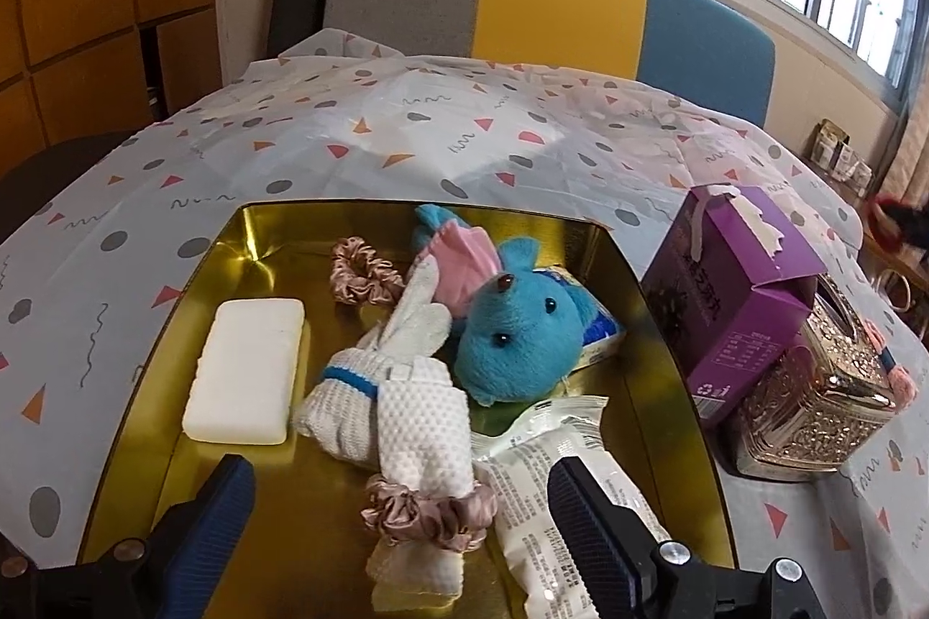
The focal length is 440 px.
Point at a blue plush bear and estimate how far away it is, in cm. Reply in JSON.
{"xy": [525, 324], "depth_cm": 21.0}
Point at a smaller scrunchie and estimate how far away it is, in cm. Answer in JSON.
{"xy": [353, 282], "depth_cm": 27.2}
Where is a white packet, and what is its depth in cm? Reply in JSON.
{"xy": [556, 428], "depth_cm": 20.5}
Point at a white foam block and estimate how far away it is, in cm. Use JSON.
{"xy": [245, 373], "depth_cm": 23.7}
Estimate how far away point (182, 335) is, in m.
0.233
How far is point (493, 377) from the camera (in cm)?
22.3
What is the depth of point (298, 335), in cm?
26.4
